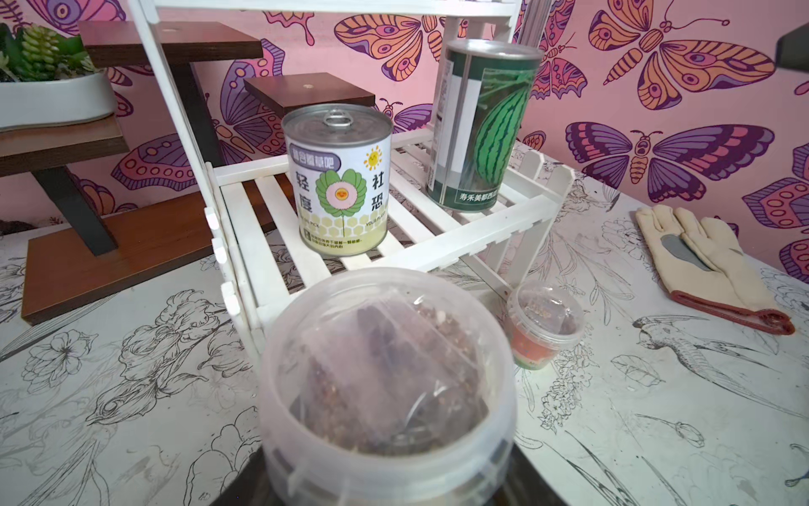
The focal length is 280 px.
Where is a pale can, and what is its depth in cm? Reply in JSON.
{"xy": [338, 135], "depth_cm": 17.7}
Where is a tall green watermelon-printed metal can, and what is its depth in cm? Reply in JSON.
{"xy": [490, 69], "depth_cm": 19.8}
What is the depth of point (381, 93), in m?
0.598
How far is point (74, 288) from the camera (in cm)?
32.3
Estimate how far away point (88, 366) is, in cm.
27.6
